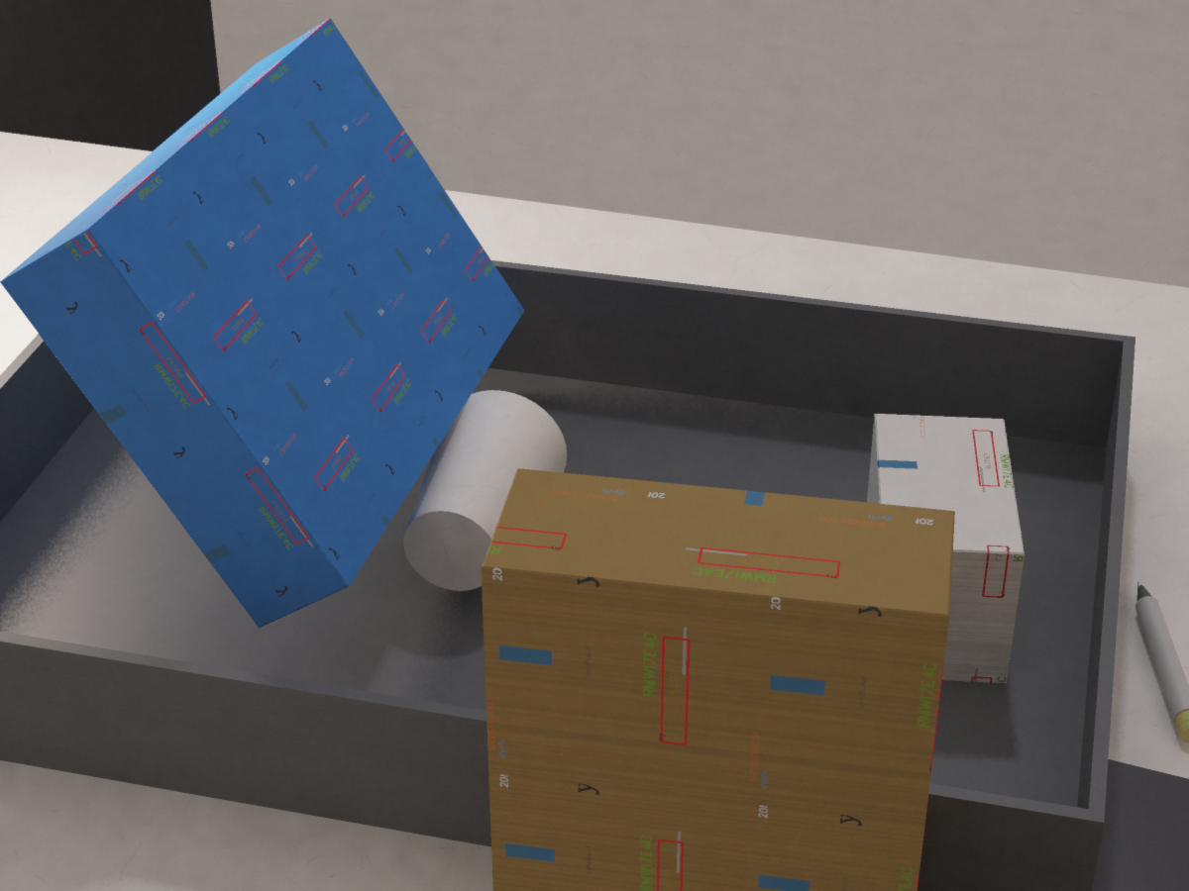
### Where along the depth axis is the marker at pixel (1164, 658), counting from the camera? Tell me briefly.
105.2 centimetres.

### Checking: how far is the box at pixel (275, 321) from my camera right now? Answer in a sentence.
It's 101.3 centimetres away.

### Are the camera and the cup at pixel (477, 484) separated by more than 80 centimetres? (Y/N)
Y

